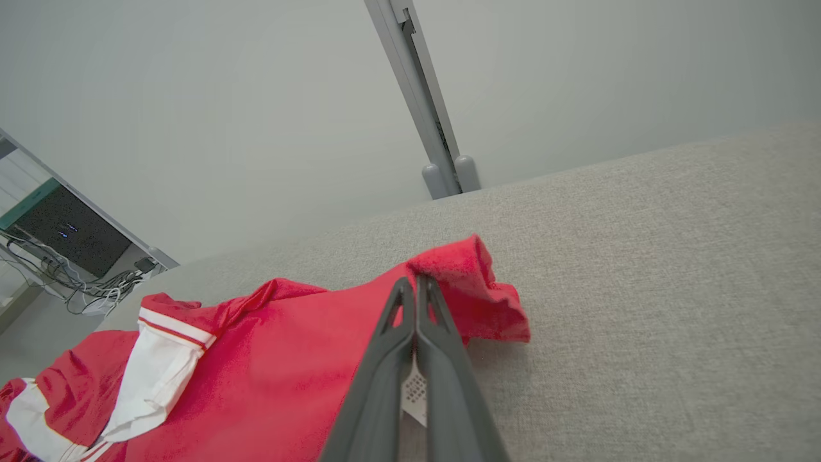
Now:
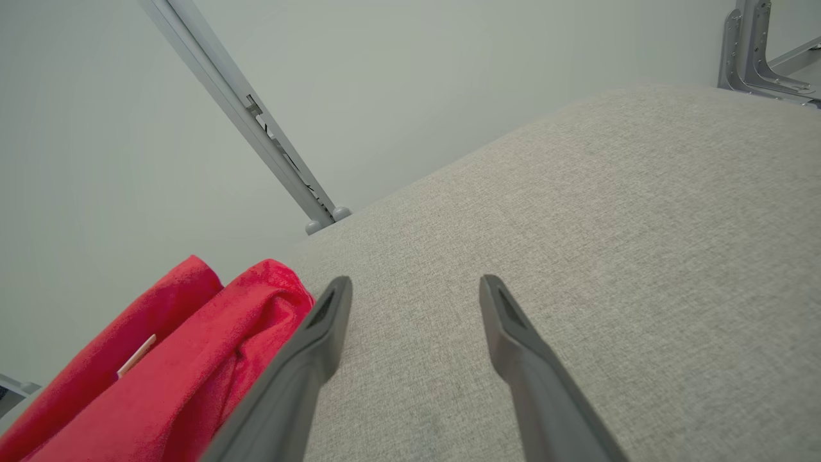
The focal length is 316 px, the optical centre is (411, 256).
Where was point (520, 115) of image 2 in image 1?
[726, 88]
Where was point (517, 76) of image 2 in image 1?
[746, 37]
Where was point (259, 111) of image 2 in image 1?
[412, 30]
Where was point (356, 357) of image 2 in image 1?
[536, 407]
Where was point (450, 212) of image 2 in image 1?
[669, 242]
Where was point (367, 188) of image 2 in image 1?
[501, 139]
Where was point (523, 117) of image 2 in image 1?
[730, 91]
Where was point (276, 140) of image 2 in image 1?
[419, 65]
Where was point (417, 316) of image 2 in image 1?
[624, 387]
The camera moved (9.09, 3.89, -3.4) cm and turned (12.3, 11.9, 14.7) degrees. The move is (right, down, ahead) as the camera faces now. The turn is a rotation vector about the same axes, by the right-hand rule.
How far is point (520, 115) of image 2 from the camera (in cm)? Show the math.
Same point in image 1: (726, 88)
Lens distortion: too large to triangulate
Depth ≈ 65.3 cm
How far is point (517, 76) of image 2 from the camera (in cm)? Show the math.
Same point in image 1: (746, 37)
Lens distortion: too large to triangulate
Depth ≈ 60.8 cm
